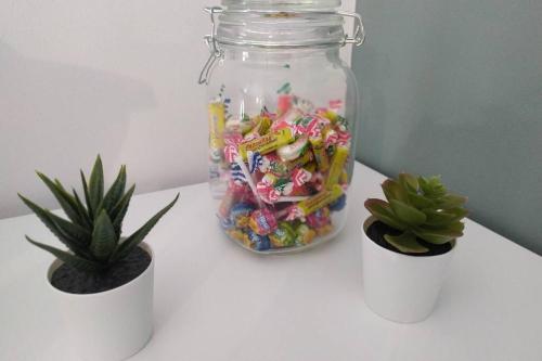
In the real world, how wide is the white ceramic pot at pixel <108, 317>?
7.0 cm

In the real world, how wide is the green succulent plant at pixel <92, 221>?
8.1 cm

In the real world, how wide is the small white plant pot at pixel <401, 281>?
6.9 cm

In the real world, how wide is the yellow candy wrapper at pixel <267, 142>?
1.3 cm

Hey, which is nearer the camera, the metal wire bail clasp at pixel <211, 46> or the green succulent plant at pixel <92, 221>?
the green succulent plant

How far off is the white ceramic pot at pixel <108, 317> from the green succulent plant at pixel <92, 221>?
6.2 cm

